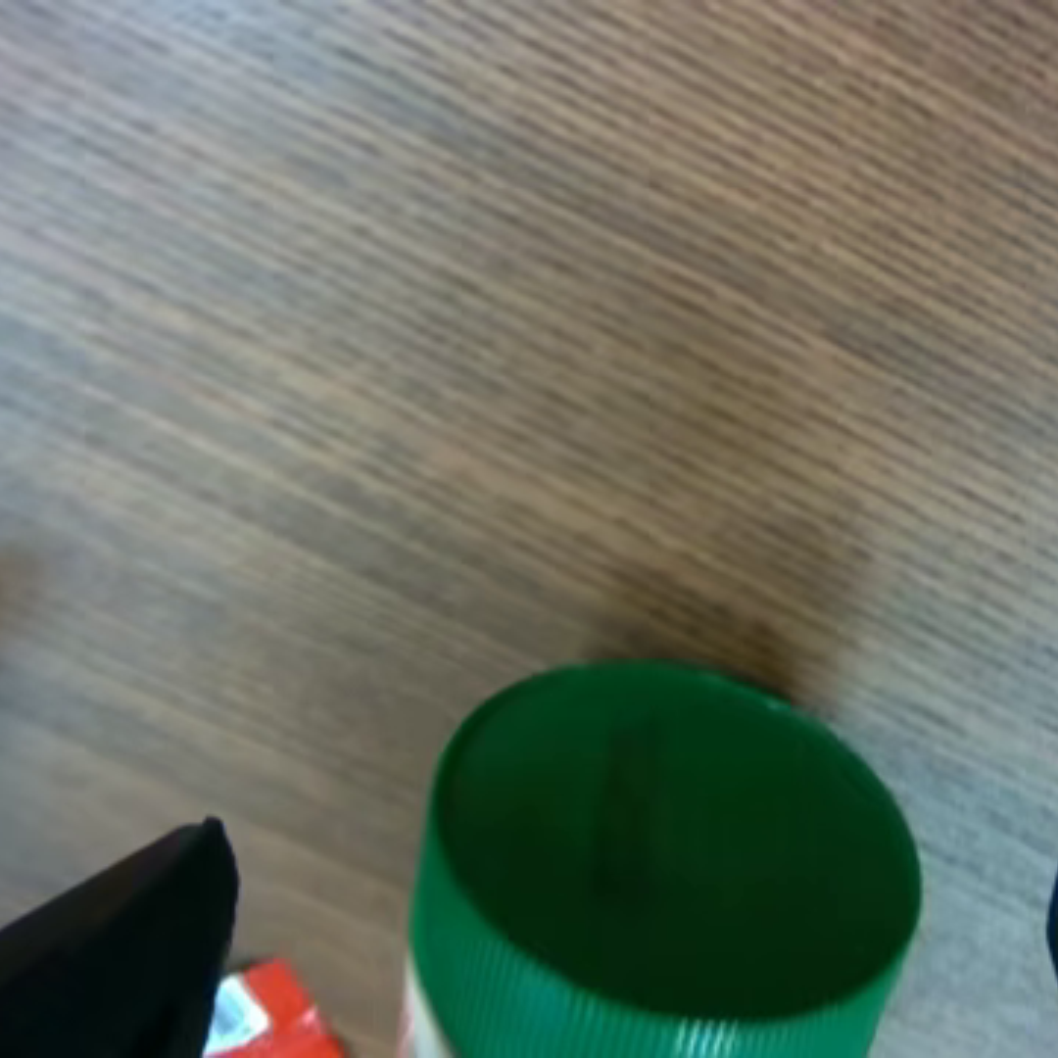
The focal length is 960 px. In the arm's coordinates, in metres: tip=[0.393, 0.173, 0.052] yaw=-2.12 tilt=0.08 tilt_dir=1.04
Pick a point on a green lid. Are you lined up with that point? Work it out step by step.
Green lid: at (665, 891)
Where the gripper would land: (674, 584)
Gap right in the image ≈ 0.002 m
Gap up in the image ≈ -0.015 m
Image right, in the arm's axes = (cos(yaw), sin(yaw)) = (cos(-2.12), sin(-2.12)) = (-0.522, -0.853)
Image up, in the arm's axes = (-sin(yaw), cos(yaw)) = (0.853, -0.522)
Move = gap right × image right + gap up × image up = 0.002 × (-0.522, -0.853) + (-0.015) × (0.853, -0.522) = (-0.014, 0.006) m
New position = tip + move = (0.393, 0.173) + (-0.014, 0.006) = (0.379, 0.179) m
Distance to move = √((-0.014)² + 0.006²) = 0.015 m
Lined up (within 0.02 m)? 0.015 < 0.02, so yes
